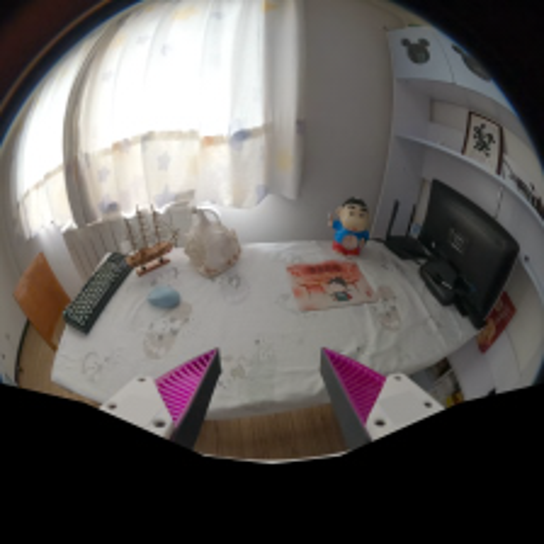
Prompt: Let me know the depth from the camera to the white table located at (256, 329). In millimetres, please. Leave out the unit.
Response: 506

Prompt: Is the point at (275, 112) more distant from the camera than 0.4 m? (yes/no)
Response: Yes.

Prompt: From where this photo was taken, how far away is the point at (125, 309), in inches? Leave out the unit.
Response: 19.6

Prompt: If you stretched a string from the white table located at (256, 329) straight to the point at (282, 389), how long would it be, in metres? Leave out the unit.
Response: 0.168

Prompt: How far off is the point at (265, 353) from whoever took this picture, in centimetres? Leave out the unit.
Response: 45.5

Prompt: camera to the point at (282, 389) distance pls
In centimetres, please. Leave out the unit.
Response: 38.7

